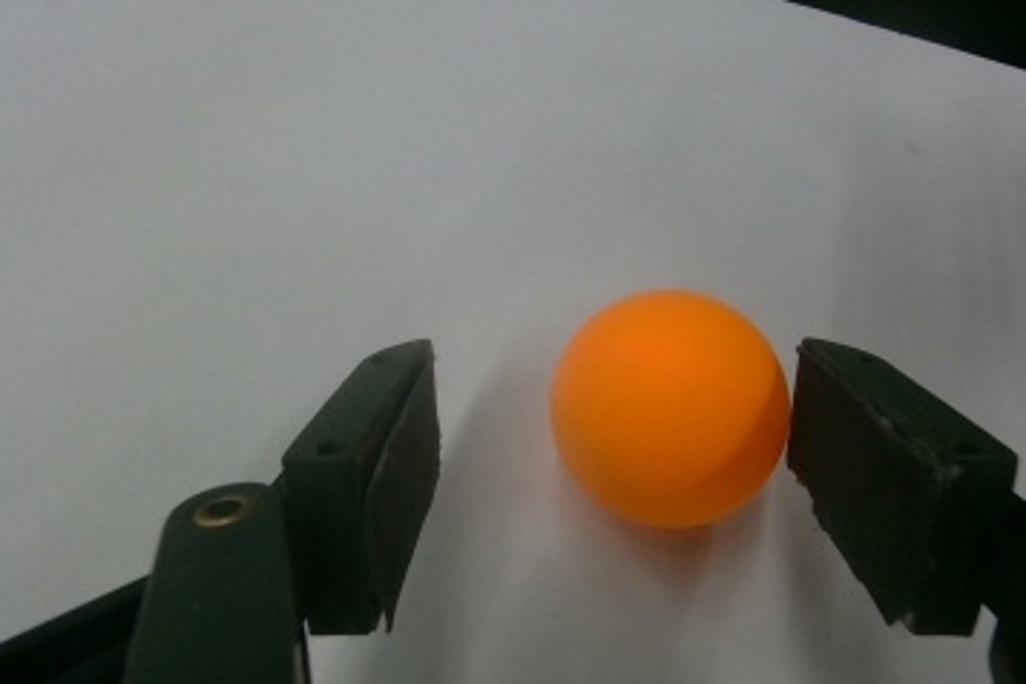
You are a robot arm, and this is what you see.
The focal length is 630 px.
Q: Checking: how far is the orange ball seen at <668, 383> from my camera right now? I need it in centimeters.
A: 8.2
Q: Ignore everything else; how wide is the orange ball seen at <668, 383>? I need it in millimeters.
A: 33
